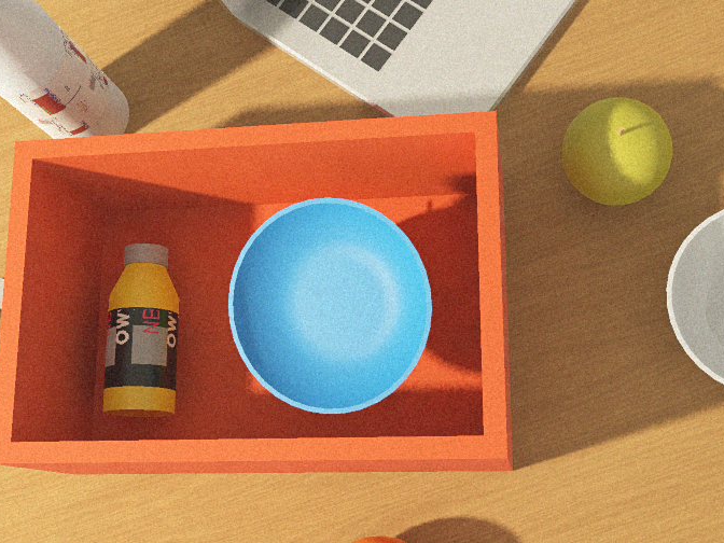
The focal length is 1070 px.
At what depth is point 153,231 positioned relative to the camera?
77.0cm

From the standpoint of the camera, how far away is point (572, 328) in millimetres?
709

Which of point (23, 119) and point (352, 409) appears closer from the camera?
point (352, 409)

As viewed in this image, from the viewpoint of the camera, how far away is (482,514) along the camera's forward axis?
69.0 centimetres

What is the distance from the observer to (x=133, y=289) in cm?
71.2

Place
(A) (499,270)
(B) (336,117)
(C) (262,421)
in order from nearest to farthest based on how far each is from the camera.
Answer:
(A) (499,270) < (C) (262,421) < (B) (336,117)

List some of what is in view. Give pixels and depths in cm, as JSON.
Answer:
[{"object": "bottle", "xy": [142, 336], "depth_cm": 70.4}, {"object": "bowl", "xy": [330, 305], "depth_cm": 65.3}]

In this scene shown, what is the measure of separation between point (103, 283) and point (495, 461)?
1.056 feet

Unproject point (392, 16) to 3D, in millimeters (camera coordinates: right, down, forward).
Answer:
(22, -183, 769)

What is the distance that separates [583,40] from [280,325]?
0.299 metres

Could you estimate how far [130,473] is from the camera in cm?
72.6

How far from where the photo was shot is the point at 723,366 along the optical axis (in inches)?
26.40

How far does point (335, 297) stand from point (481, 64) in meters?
0.213

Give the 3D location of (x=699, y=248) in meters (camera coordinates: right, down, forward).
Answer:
(0.214, -0.015, 0.681)

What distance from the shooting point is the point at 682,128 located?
72.8 centimetres

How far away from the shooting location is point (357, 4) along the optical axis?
775 mm

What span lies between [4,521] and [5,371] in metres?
0.158
